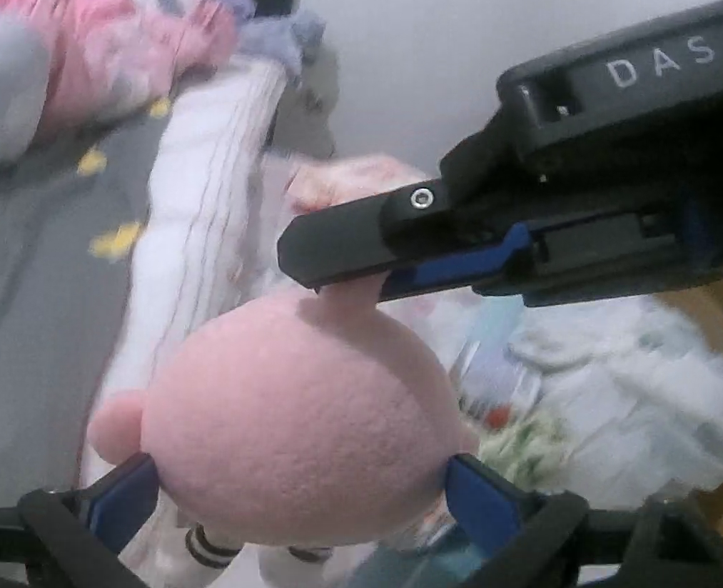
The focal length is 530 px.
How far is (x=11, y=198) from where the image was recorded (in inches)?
17.14

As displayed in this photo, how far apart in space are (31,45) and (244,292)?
1.294 feet

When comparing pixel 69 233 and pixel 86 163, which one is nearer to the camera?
pixel 69 233

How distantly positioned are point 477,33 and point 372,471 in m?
2.04

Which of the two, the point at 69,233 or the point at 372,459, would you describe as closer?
the point at 372,459

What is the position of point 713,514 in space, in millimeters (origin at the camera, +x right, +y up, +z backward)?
(283, -162, -323)

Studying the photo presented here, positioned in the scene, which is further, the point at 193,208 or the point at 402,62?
the point at 402,62

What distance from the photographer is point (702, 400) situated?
0.959 feet

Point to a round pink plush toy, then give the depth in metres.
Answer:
(306, 429), 0.118 metres

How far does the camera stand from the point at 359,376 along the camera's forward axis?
0.401 feet

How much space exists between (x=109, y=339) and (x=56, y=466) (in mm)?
91

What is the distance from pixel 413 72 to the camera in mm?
1900

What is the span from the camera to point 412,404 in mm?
126

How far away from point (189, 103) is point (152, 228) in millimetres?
497

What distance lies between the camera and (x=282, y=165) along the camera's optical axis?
2.332 feet

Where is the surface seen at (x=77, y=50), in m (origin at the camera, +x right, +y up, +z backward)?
(-0.347, 0.318, -0.552)

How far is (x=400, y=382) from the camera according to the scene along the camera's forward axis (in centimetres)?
12.5

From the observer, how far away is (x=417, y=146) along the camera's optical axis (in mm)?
2053

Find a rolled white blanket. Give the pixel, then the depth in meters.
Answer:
[199,207], 0.428 meters
